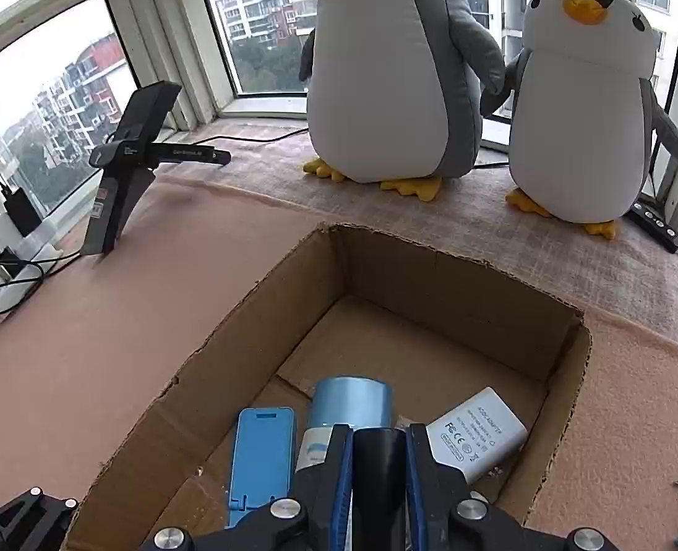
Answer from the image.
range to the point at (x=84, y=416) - 25.2 centimetres.
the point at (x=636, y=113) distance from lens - 19.6 centimetres.
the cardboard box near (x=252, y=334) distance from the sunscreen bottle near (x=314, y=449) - 7.7 centimetres.
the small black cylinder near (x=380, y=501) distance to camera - 9.2 centimetres.
